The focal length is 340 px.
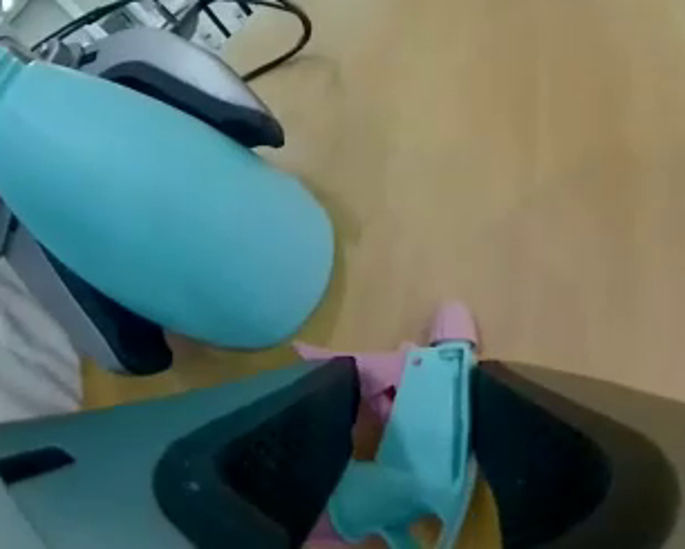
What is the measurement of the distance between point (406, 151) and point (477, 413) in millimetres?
127

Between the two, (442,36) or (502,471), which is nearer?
(502,471)

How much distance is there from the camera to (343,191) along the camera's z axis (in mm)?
176

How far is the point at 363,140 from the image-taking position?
7.19 inches

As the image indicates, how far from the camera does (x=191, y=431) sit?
0.065 metres

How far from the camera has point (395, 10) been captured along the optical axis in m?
0.219

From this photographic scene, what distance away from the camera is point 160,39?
12.1cm

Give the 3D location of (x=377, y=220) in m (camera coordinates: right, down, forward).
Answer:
(0.016, -0.026, 0.161)

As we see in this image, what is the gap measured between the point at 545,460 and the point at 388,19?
0.289 m

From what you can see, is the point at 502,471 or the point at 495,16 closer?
the point at 502,471

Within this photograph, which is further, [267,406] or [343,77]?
[343,77]

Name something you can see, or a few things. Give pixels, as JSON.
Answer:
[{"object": "bottle", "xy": [144, 207]}]

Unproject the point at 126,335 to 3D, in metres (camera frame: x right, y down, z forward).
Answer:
(-0.087, 0.027, 0.132)

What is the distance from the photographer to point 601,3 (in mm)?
130

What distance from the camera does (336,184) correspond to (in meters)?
0.180

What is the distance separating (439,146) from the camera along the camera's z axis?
156mm
